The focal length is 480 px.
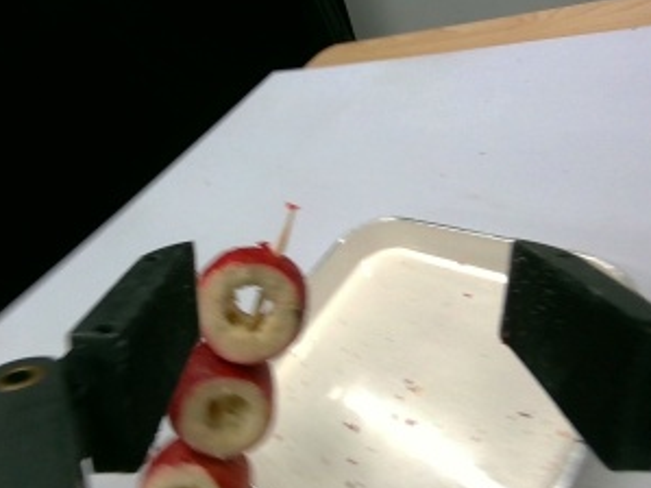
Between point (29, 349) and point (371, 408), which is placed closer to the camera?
point (371, 408)

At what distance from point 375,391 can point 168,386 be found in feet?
0.469

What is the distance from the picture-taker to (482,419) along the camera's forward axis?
0.183 metres

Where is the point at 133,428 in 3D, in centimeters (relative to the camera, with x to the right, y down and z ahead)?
(-3.0, 2.8, 7.2)

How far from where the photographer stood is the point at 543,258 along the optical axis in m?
0.087

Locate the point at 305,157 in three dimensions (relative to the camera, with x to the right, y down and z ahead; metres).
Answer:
(-0.017, -0.074, 0.406)

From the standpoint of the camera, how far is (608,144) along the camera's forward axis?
26.0 cm

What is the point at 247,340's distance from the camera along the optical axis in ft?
0.379

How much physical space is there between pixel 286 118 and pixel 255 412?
0.399 metres

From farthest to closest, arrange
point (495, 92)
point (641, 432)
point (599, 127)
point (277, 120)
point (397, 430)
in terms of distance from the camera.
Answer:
point (277, 120) > point (495, 92) > point (599, 127) > point (397, 430) > point (641, 432)

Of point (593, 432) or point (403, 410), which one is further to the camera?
point (403, 410)

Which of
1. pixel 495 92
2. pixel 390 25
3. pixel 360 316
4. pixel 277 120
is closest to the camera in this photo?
pixel 360 316

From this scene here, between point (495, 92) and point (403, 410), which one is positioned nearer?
point (403, 410)

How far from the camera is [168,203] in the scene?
0.475 m

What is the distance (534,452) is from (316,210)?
21.5 cm

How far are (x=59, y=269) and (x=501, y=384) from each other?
45.7 centimetres

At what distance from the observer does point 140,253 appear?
1.389ft

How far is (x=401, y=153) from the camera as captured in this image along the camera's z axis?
0.344m

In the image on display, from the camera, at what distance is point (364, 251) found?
10.89 inches

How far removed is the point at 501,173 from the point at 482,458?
6.57 inches

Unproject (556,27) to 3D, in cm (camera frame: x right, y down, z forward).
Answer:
(19.6, -18.5, 40.6)

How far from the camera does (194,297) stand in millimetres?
102
